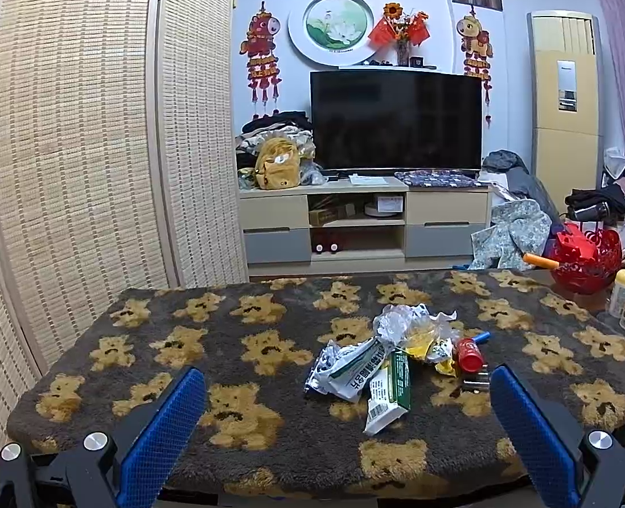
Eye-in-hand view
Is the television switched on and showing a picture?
No, the television screen is dark.
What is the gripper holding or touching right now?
The gripper isn't holding anything; its jaws are open and empty.
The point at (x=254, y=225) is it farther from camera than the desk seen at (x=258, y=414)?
yes
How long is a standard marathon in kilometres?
About 42.2 kilometres
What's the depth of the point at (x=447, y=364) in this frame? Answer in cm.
45.9 cm
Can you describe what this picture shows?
A living room seen from behind two blue gripper pads, with a pile of packaging and small items on a brown bear-patterned cover, and a television on a cluttered cabinet behind it.
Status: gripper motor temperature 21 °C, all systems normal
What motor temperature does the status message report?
21 °C
